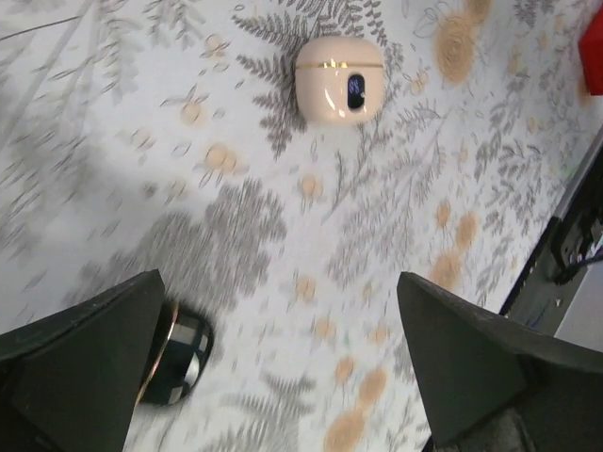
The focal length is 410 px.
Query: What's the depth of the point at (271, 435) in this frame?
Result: 0.260m
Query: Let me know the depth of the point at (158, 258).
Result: 0.193m
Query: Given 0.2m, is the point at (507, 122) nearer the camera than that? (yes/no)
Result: No
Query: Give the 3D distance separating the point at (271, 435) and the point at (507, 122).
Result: 0.306m
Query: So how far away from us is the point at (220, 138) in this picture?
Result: 0.199m
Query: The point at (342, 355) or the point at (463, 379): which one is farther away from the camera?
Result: The point at (342, 355)
